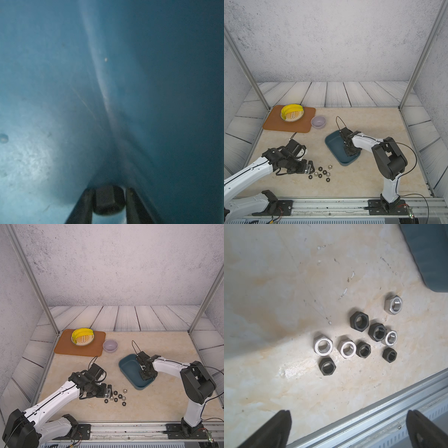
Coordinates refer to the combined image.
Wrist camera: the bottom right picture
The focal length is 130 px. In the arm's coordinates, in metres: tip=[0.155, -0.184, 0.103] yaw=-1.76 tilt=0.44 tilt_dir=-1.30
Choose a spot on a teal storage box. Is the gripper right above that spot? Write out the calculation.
Teal storage box: pixel (443, 272)
Going straight down, the gripper lands at: (321, 365)
Error right in the image ≈ 0.154 m
Error up in the image ≈ 0.110 m
Image right, in the arm's axes = (cos(yaw), sin(yaw)) = (cos(-1.76), sin(-1.76)) = (-0.188, -0.982)
Image up, in the arm's axes = (-sin(yaw), cos(yaw)) = (0.982, -0.188)
Move = error right · image right + error up · image up = 0.154 · (-0.188, -0.982) + 0.110 · (0.982, -0.188) = (0.079, -0.172) m
Target = tip + move = (0.155, -0.184) + (0.079, -0.172) = (0.234, -0.356) m
Length of the move = √(0.079² + (-0.172)²) = 0.189 m
Lined up (within 0.02 m)? 0.189 ≥ 0.02, so no
